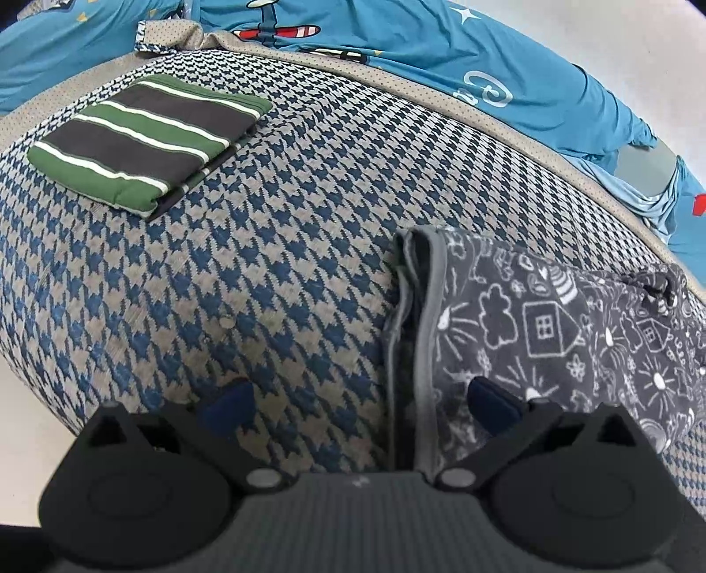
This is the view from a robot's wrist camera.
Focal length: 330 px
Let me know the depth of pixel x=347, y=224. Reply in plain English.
The depth is 0.245 metres.
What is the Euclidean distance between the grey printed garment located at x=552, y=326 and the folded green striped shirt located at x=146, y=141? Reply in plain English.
That's roughly 0.342 metres.
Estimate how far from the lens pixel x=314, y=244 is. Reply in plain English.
0.225 metres, roughly.
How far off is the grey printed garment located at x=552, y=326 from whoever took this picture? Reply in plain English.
That's 0.198 metres.
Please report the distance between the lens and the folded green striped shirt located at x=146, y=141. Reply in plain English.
Roughly 0.206 metres from the viewpoint.
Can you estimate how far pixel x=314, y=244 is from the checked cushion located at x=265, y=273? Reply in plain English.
Best guess: 0.043 metres.
